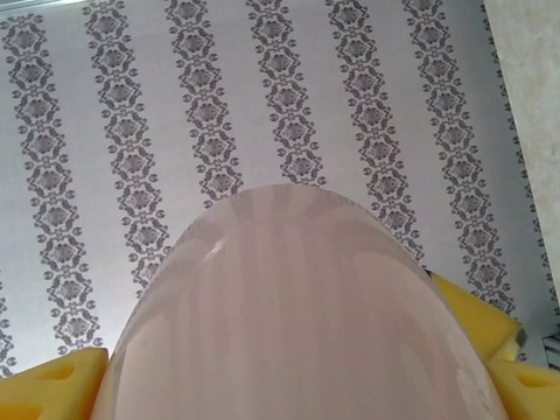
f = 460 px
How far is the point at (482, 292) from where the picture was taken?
766 mm
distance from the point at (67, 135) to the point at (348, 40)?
495 mm
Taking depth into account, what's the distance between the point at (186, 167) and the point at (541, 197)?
557 mm
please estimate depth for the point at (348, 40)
779 mm
